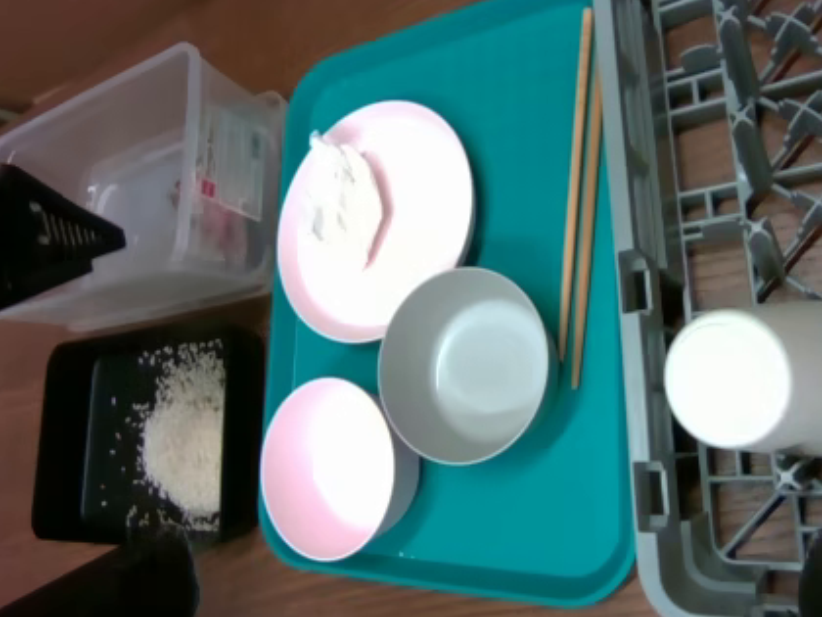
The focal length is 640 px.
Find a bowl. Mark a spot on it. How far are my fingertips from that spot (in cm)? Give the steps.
Where the fingertips would meet: at (494, 562), depth ≈ 9.5 cm
Bowl: at (468, 369), depth ≈ 43.2 cm
Forward = object depth - fingertip depth = 43.2 - 9.5 = 33.7 cm
Right of the fingertips ≈ -1.8 cm
Down from the fingertips ≈ -0.7 cm
Straight-line distance = √(forward² + right² + down²) = √(33.7² + (-1.8)² + (-0.7)²) = 33.8 cm
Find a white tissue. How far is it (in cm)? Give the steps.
Location: (347, 204)
Opposite edges: (343, 260), (347, 145)
Size in pixels = √((347 - 343)² + (260 - 145)²) = 115 px
True size ≈ 8.9 cm
Distance = focal length · true size / size in pixels = 640 · 8.9 / 115 = 49.5 cm
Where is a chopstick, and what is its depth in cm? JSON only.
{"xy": [576, 161], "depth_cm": 41.4}
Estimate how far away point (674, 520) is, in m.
0.280
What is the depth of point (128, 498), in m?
0.594
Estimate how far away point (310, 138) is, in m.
0.497
